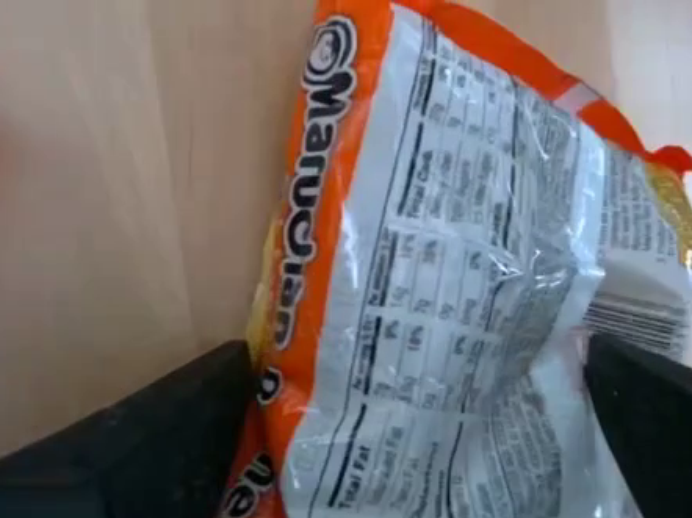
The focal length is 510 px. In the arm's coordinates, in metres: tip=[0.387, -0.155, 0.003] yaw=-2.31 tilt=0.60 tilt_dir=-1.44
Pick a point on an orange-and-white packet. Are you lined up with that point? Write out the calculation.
Orange-and-white packet: at (472, 338)
Going straight down, the gripper lands at: (416, 364)
Offset right in the image ≈ 0.002 m
Offset up in the image ≈ 0.006 m
Image right, in the arm's axes = (cos(yaw), sin(yaw)) = (cos(-2.31), sin(-2.31)) = (-0.674, -0.739)
Image up, in the arm's axes = (-sin(yaw), cos(yaw)) = (0.739, -0.674)
Move = offset right × image right + offset up × image up = 0.002 × (-0.674, -0.739) + 0.006 × (0.739, -0.674) = (0.003, -0.006) m
Goal = tip + move = (0.387, -0.155) + (0.003, -0.006) = (0.390, -0.161) m
Length of the move = √(0.003² + (-0.006)²) = 0.007 m
Lined up (within 0.02 m)? 0.007 < 0.02, so yes
